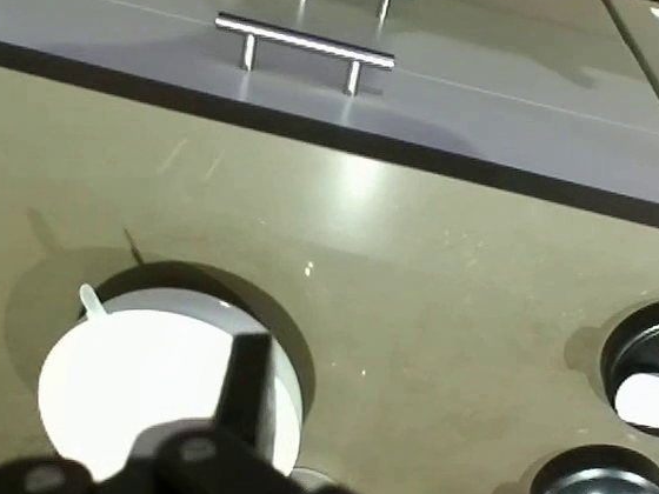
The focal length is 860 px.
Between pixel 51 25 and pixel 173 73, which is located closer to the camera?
pixel 173 73

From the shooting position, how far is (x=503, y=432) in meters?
0.585

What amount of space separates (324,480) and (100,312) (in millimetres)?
216

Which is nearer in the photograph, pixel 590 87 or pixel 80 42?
pixel 80 42

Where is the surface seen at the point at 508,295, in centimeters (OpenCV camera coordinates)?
(11.2, 3.1, 53.6)

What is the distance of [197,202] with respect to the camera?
0.539 metres

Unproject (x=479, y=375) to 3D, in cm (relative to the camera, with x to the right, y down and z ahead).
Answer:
(9.9, 8.6, 56.7)

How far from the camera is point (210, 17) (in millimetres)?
709

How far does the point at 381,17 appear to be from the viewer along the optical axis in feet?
2.700

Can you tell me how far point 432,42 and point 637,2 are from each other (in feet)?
1.863

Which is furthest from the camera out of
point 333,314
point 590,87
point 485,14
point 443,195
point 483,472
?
point 485,14

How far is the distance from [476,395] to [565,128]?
0.211 meters

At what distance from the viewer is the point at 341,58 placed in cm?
60.4

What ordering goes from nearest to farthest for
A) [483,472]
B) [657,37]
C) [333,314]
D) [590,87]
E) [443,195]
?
[443,195] → [333,314] → [483,472] → [590,87] → [657,37]

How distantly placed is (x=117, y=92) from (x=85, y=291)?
12.2 cm

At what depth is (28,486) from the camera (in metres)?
0.104

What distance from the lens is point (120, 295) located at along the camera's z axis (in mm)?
528

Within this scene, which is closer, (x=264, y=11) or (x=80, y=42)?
(x=80, y=42)

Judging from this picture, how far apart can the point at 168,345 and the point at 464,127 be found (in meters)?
0.246

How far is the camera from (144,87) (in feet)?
1.749

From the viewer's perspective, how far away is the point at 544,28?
0.932m

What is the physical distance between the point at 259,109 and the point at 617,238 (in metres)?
0.231

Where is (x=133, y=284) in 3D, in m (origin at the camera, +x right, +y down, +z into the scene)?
(-0.129, 0.025, 0.573)
